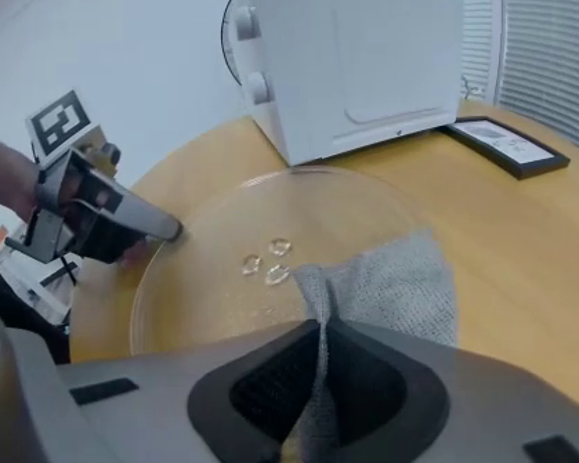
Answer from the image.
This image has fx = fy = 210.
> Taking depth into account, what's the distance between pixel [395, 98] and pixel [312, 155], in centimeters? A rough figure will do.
~13 centimeters
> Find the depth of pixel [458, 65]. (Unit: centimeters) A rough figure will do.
About 19 centimeters.
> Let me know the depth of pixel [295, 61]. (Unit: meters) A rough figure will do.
Roughly 0.17 meters from the viewpoint.
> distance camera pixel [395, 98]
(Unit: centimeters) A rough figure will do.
21 centimeters, roughly.
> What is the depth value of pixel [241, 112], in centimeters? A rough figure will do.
I'd estimate 138 centimeters.
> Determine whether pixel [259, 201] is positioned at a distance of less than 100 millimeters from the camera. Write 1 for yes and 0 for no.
0
